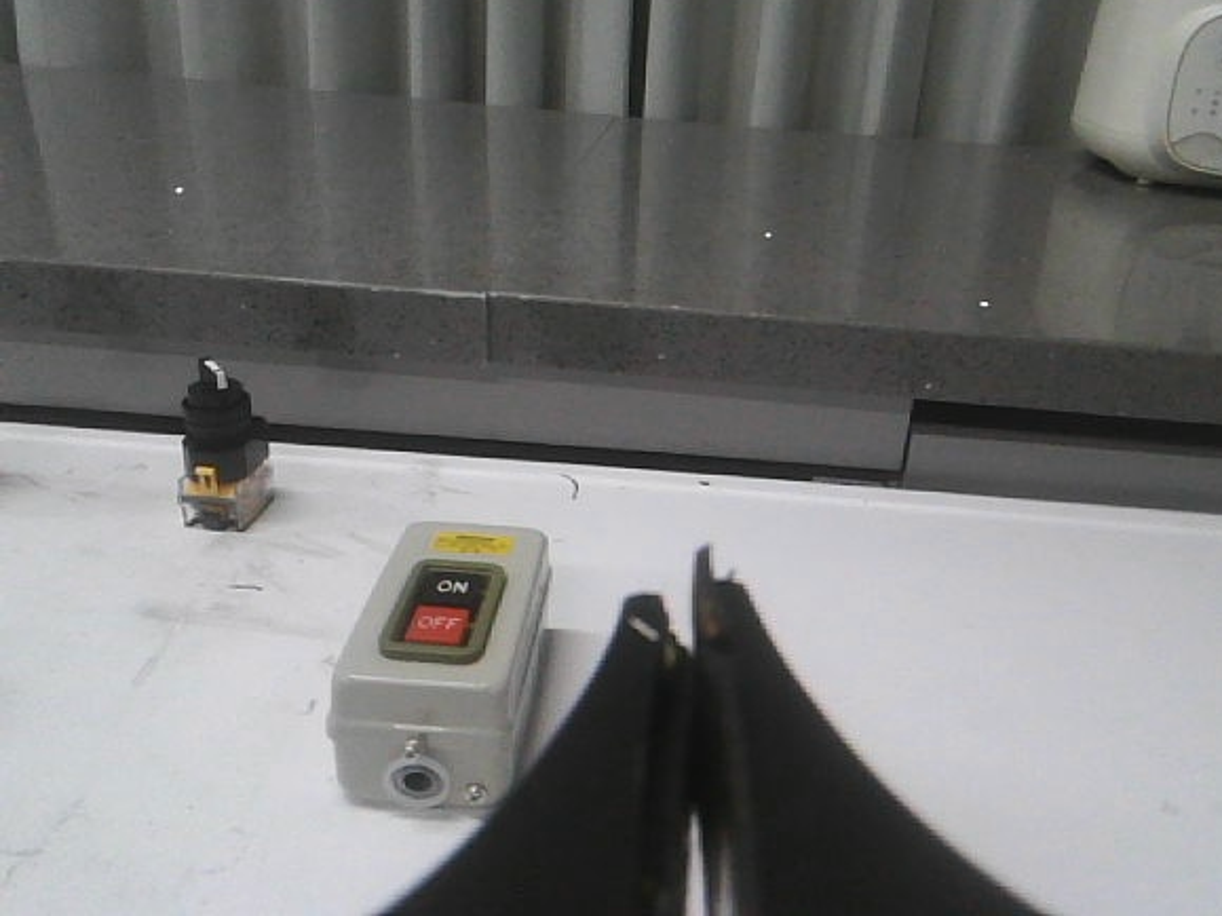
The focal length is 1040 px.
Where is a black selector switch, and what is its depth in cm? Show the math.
Position in the image: (218, 450)
Edge pixels: (224, 370), (224, 528)
Span in pixels = 528 - 370 = 158 px
Actual span ≈ 7.3 cm
Distance from the camera = focal length · actual span / span in pixels = 1040 · 7.3 / 158 = 48.1 cm
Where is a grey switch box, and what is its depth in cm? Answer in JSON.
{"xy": [440, 659], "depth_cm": 32.5}
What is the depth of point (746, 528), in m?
0.512
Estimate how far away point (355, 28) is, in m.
1.093
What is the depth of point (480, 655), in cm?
32.7
